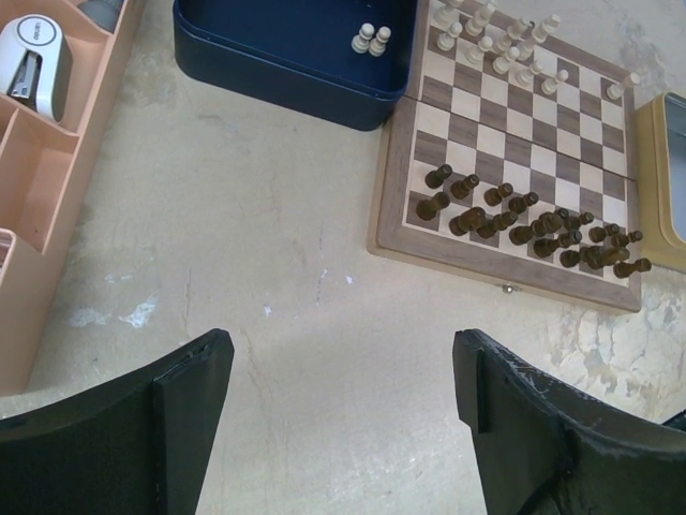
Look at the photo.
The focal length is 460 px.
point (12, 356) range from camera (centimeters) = 26.9
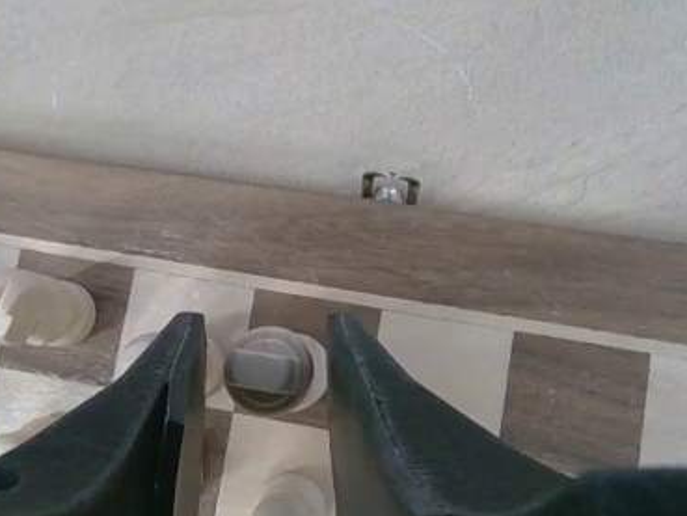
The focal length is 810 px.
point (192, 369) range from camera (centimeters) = 12.0
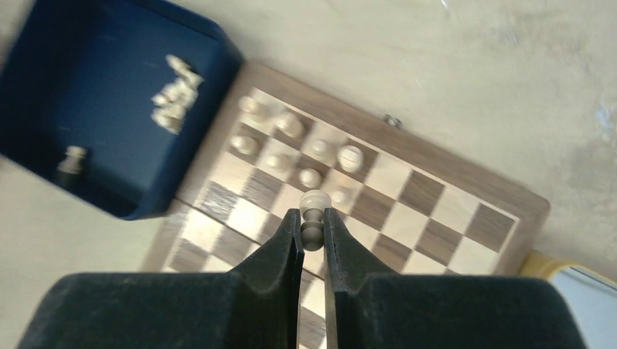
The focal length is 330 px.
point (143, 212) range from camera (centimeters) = 27.5
